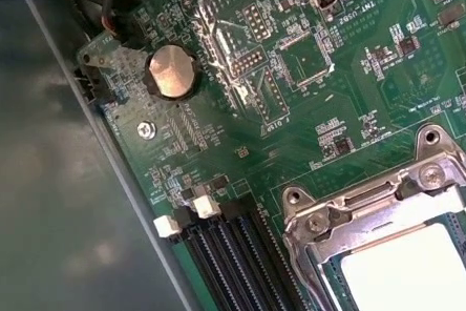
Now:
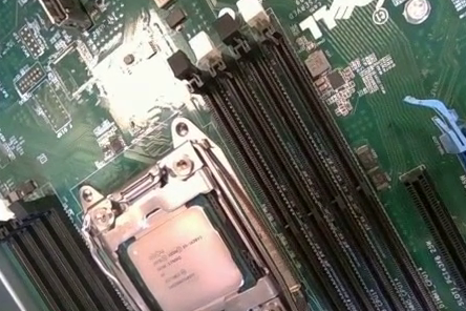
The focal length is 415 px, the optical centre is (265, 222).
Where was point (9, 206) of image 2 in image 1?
[220, 205]
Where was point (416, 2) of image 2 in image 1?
out of view
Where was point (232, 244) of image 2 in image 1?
out of view
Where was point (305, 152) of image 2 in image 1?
out of view
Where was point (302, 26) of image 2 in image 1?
out of view
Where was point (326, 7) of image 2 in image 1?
out of view
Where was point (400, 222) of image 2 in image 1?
out of view
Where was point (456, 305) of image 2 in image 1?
out of view
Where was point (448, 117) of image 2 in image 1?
out of view
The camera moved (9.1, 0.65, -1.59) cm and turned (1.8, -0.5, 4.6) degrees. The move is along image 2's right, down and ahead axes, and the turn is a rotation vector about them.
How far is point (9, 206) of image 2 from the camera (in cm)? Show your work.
In image 1: (220, 205)
Lens distortion: small
With the camera's turn undone = (220, 205) rotated by (-1.8, 0.5, -4.6) degrees = (223, 222)
Disparity in x = 223 - 9 = 214 px
Pixels from centre = 223 - 265 = -42 px
Depth = (focal length × move right - pixels from centre × move ahead) / disparity = (415 × 9.1 - (-42) × (-1.59)) / 214 = (3776.5 - 66.78) / 214 = 3709.72 / 214 = 17.3 cm
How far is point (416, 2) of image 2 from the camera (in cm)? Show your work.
In image 1: out of view, so can't triangulate
Estimated depth ≈ 13.2 cm
